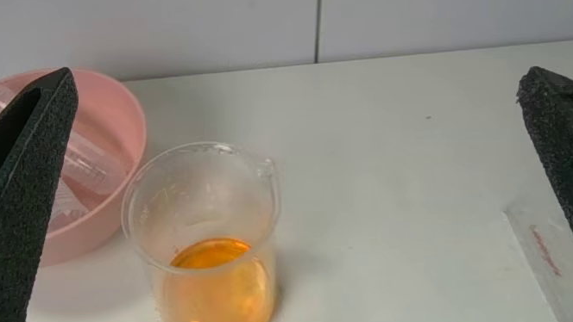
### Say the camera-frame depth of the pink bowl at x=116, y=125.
Approximately 15.8 inches.

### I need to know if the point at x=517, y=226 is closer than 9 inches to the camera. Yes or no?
No.

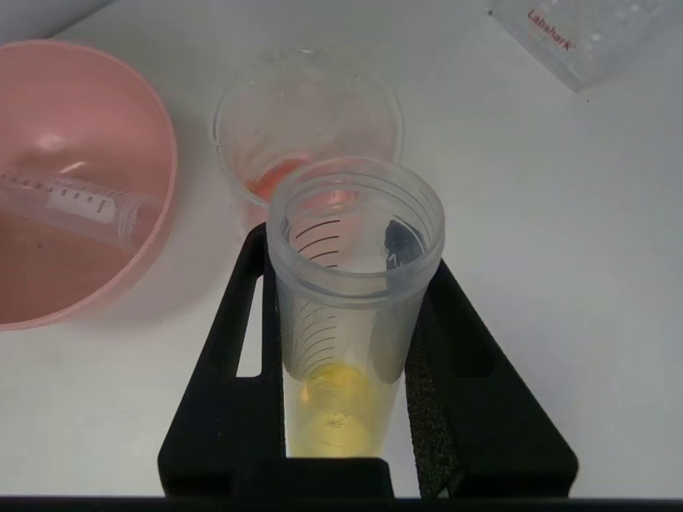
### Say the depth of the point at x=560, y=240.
Approximately 12.0 inches.

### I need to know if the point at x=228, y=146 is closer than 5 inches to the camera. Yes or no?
No.

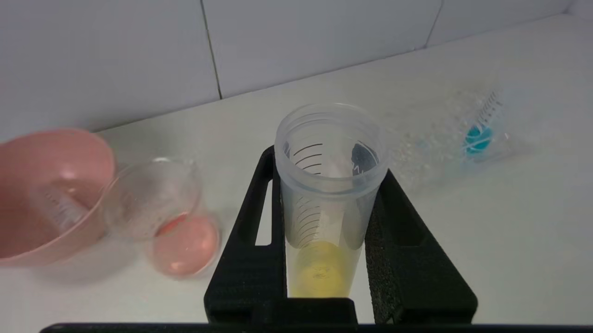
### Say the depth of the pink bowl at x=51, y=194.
Approximately 13.4 inches.

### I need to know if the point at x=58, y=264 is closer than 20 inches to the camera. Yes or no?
Yes.

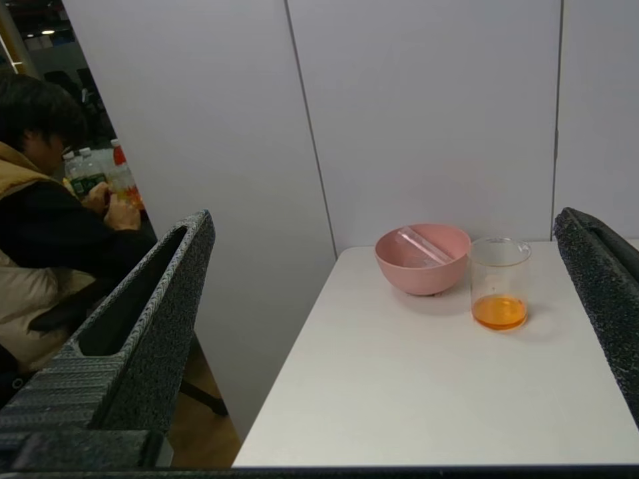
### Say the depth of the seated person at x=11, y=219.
Approximately 35.3 inches.

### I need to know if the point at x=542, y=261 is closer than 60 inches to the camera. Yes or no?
Yes.

